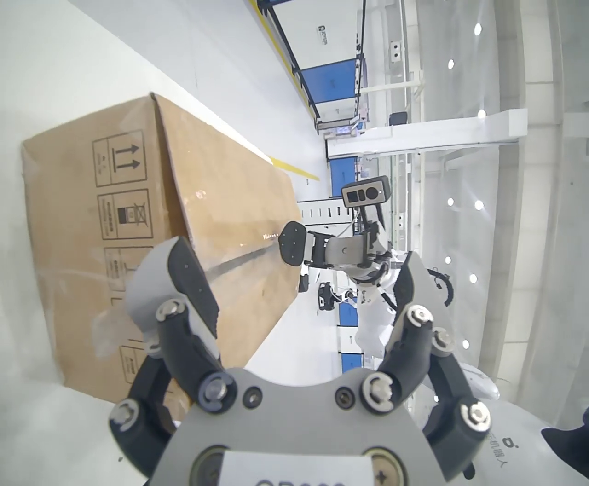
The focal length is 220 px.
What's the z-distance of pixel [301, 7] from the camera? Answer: Approximately 225.7 cm.
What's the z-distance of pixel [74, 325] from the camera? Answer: Approximately 17.4 cm.
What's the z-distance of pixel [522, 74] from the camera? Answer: Approximately 363.3 cm.
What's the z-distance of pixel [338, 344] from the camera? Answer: Approximately 635.5 cm.
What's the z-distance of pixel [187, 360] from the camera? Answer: Approximately 6.4 cm.
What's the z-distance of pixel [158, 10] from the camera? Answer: Approximately 98.0 cm.
